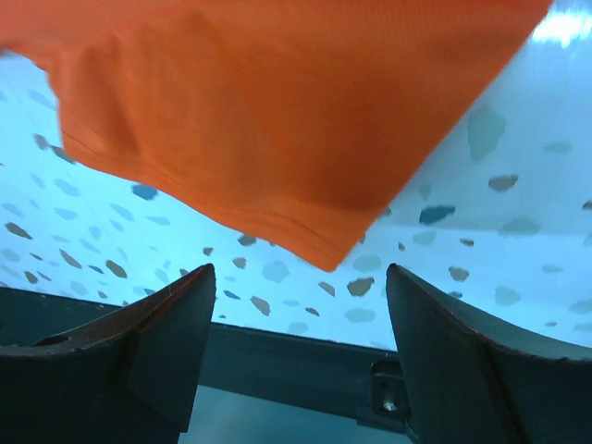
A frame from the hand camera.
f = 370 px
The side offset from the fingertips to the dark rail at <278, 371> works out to 0.019 m left.
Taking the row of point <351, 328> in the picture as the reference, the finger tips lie above it.
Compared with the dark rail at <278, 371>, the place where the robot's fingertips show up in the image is higher.
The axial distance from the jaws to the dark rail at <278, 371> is 0.018 m.
